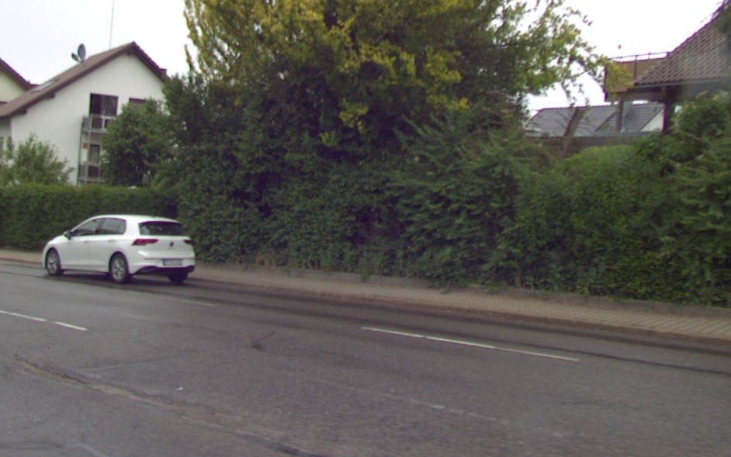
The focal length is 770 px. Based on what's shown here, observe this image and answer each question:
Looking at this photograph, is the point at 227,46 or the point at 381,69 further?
the point at 227,46

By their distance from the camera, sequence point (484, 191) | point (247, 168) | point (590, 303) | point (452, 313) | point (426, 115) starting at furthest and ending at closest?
point (247, 168), point (426, 115), point (484, 191), point (590, 303), point (452, 313)

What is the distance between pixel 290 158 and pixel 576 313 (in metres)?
8.48

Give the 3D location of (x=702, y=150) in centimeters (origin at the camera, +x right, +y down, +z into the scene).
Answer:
(597, -138, 1461)

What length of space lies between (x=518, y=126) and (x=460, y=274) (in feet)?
10.6

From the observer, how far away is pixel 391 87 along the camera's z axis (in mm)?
16742

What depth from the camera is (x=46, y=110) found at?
146 feet

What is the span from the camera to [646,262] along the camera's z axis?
13671 mm

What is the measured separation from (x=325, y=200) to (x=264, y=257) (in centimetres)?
236

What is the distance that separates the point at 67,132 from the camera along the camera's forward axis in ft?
149

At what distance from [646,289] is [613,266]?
0.66 metres

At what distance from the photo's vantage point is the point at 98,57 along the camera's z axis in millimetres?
50999

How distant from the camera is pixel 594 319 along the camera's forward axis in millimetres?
12156

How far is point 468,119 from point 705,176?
4960mm

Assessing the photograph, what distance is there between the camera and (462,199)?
52.9 ft

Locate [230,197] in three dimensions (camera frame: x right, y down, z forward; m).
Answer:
(-3.59, -0.79, 20.18)

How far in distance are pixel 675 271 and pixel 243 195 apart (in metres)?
12.4

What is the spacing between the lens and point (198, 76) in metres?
20.3

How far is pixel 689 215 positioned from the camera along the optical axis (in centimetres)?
1345

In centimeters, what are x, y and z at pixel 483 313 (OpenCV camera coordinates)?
(190, 134, 1322)

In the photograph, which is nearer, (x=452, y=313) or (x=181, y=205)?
(x=452, y=313)

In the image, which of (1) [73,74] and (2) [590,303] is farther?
(1) [73,74]

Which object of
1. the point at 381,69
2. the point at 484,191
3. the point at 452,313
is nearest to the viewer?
the point at 452,313
